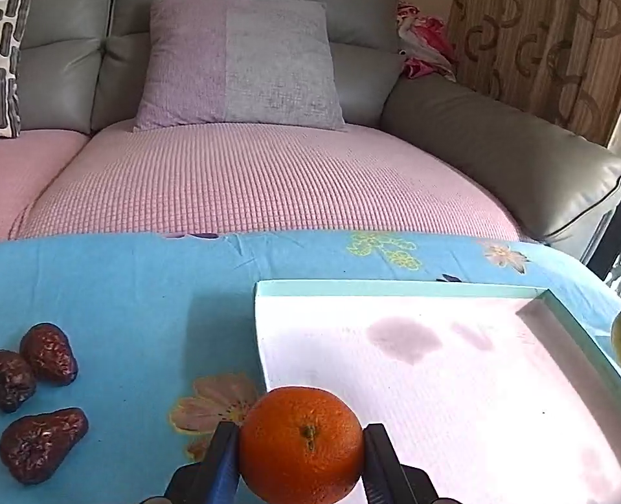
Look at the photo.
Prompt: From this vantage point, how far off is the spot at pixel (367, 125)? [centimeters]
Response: ~98.1 centimeters

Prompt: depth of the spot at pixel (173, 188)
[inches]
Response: ~17.8 inches

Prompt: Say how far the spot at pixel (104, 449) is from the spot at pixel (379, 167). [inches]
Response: ~21.0 inches

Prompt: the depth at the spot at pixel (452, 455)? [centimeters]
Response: ~20.3 centimeters

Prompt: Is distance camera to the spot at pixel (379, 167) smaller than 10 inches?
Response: nope

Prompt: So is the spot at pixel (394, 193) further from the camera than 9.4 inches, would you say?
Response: yep

